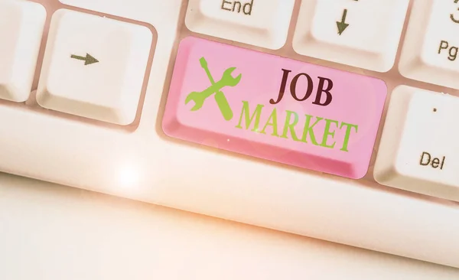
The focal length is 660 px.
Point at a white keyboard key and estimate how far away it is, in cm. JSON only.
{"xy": [93, 67], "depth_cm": 11.0}
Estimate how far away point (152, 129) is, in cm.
11.3
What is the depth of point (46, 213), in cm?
11.5
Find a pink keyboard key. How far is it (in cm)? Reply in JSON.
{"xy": [274, 108], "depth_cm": 11.2}
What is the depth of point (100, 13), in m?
0.111
